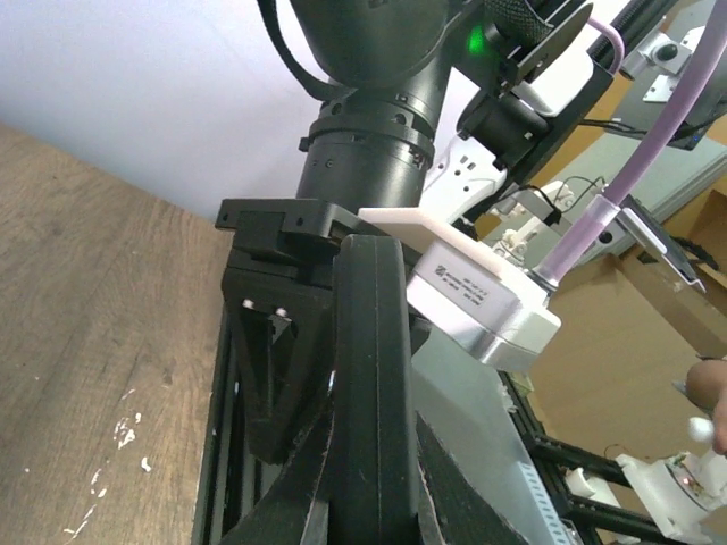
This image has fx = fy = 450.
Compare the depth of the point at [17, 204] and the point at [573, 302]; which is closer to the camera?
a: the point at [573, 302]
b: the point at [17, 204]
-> b
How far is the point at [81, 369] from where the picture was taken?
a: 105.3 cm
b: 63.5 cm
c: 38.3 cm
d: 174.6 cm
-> c
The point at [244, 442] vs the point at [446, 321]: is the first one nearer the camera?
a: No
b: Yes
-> a
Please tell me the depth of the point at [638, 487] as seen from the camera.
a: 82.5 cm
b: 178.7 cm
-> a
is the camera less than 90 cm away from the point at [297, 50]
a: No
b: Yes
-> b
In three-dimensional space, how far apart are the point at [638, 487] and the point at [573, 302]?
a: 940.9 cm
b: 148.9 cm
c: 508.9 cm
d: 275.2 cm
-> d
